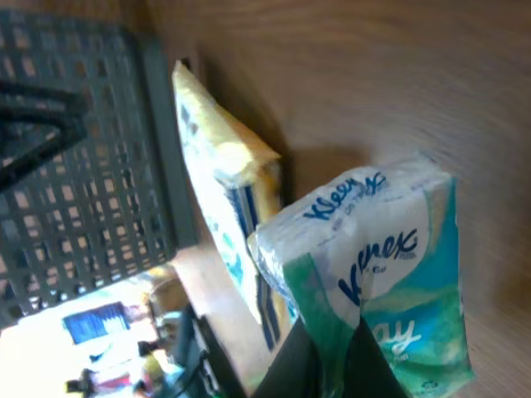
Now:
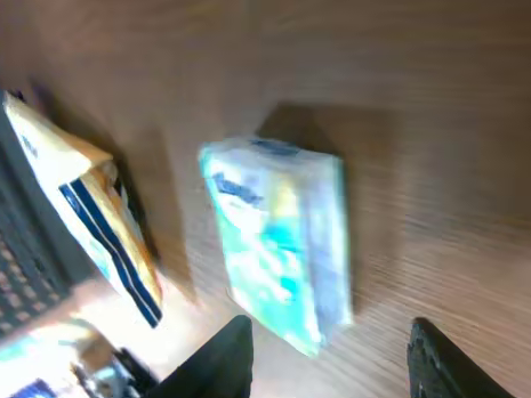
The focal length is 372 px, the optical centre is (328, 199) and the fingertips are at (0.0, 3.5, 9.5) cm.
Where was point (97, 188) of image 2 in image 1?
[262, 195]
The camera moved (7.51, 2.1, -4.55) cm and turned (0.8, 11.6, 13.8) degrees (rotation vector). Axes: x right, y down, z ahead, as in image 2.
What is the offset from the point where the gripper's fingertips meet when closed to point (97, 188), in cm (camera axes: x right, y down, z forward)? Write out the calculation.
Match in image 1: (262, 195)
Lens distortion: small
Without the rotation = (262, 195) rotated by (-0.8, -11.6, -13.8) degrees = (183, 226)
Disparity in x = 183 - 97 = 86 px
Pixels from centre = 183 - 328 = -145 px
Depth = (focal length * move right - pixels from centre * move ahead) / disparity = (372 * 7.51 - (-145) * (-4.55)) / 86 = (2793.72 - 659.75) / 86 = 2133.97 / 86 = 24.8 cm
Right of the camera: about -15.6 cm
Down from the camera: about -0.7 cm
From the fingertips = (right, down, depth) - fingertips = (-15.6, -0.7, 24.8) - (0.0, 3.5, 9.5) = (-15.6, -4.2, 15.3) cm
Between the fingers? no
